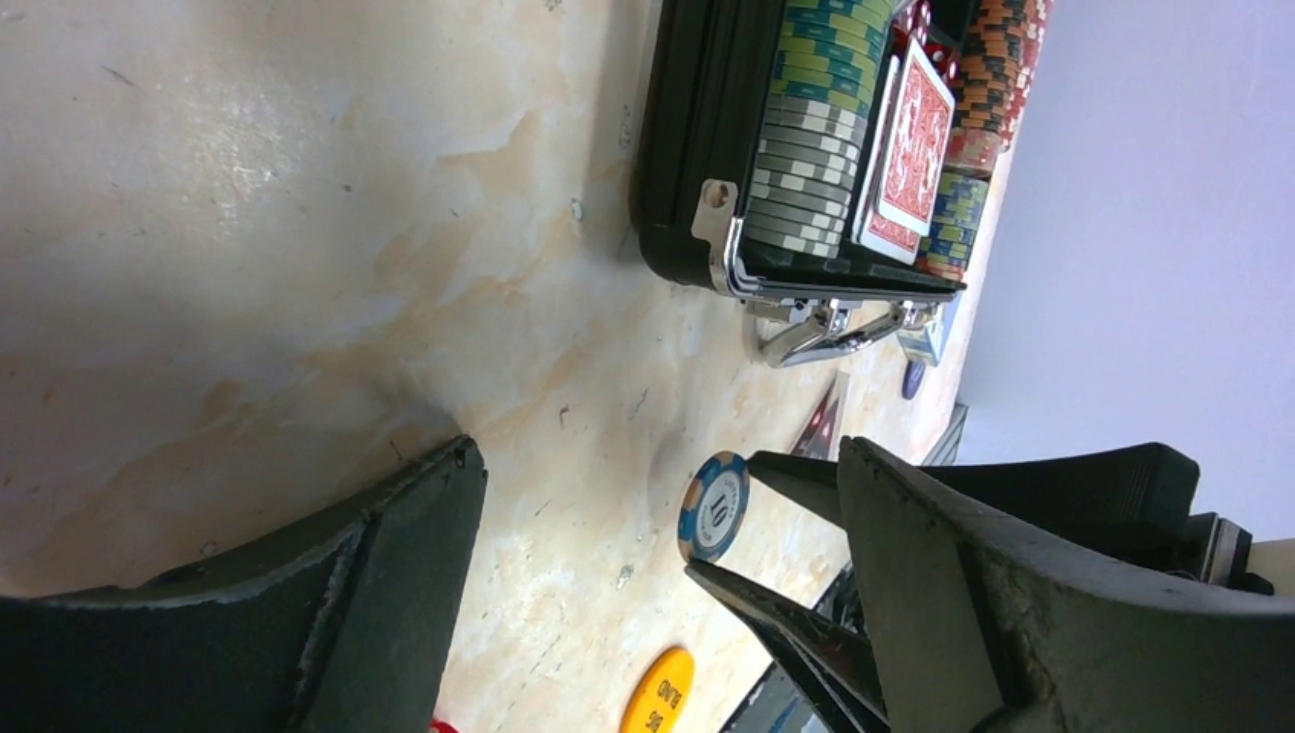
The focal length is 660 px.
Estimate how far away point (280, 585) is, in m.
0.070
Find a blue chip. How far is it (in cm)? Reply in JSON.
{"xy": [716, 497], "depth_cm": 21.6}
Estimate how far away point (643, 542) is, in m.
0.232
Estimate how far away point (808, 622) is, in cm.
17.8
